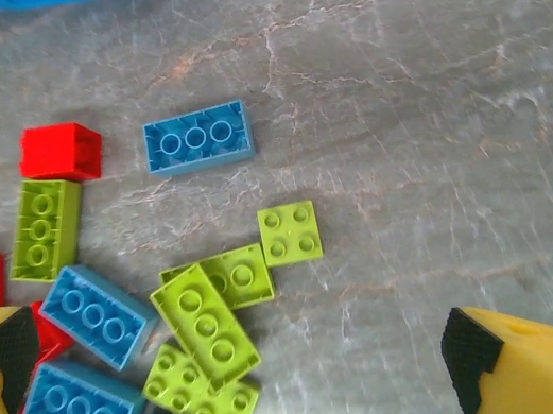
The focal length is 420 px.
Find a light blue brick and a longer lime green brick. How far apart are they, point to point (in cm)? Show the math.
Light blue brick: at (107, 322), depth: about 24.1 cm
Longer lime green brick: at (46, 245), depth: about 26.3 cm
Difference across the image: about 6.1 cm
Depth difference = 26.3 - 24.1 = 2.2 cm
Total distance = sqrt(difference across the image^2 + depth difference^2) = sqrt(6.1^2 + 2.2^2) = 6.5 cm
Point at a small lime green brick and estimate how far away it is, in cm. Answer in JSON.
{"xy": [175, 385], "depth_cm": 23.9}
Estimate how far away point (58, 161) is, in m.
0.257
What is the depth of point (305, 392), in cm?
23.2
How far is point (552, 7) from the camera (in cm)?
23.8
